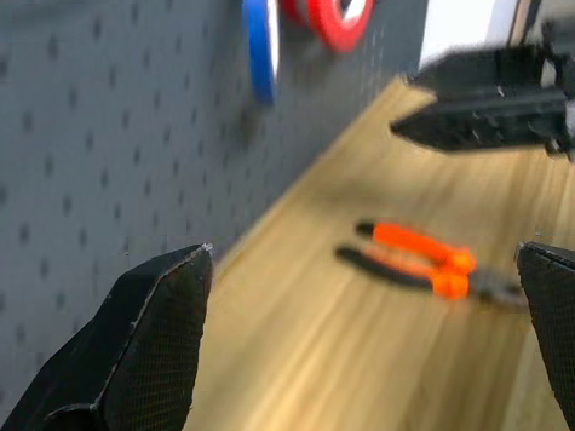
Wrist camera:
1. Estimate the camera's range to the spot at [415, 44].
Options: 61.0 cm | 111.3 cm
61.0 cm
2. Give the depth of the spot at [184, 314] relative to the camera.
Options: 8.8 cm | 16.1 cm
8.8 cm
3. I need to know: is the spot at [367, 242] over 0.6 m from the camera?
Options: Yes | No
No
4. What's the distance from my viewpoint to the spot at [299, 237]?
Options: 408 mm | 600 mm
408 mm
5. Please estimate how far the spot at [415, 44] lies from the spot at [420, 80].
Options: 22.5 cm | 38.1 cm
38.1 cm
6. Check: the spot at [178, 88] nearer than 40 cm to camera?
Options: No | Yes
Yes
